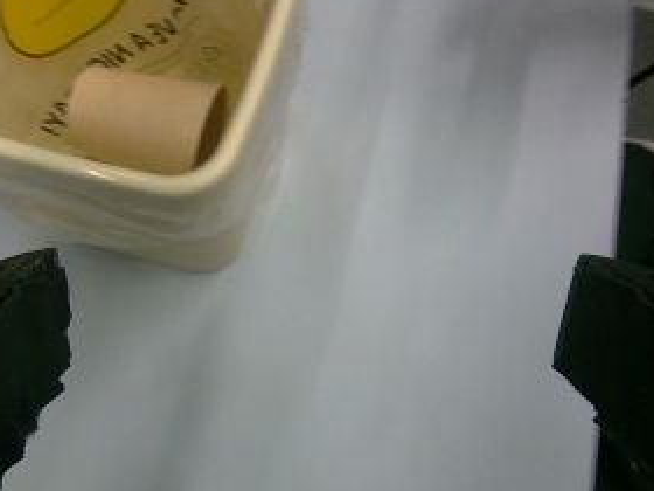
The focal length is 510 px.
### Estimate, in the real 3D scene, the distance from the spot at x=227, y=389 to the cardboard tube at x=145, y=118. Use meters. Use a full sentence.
Going straight from the spot at x=227, y=389 to the cardboard tube at x=145, y=118 covers 0.168 m.

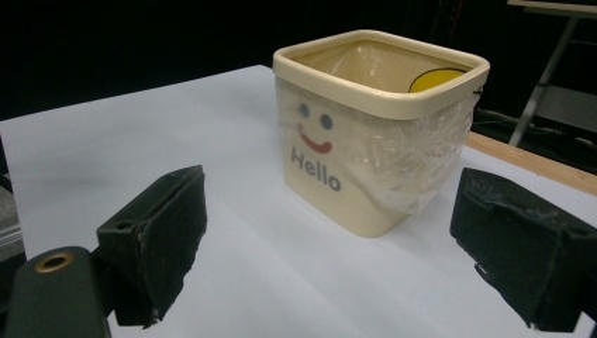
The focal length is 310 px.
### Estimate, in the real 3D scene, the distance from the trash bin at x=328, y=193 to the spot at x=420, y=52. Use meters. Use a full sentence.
Going straight from the trash bin at x=328, y=193 to the spot at x=420, y=52 covers 0.182 m.

